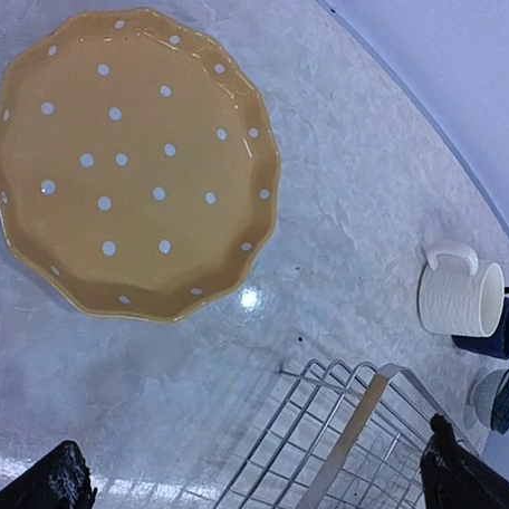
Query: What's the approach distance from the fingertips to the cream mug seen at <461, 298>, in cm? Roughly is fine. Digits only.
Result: 29
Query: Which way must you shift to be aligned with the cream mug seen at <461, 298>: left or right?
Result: right
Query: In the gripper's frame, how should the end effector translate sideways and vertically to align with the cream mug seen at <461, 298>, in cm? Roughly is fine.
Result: right by 24; down by 12
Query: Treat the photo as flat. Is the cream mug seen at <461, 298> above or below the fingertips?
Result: above
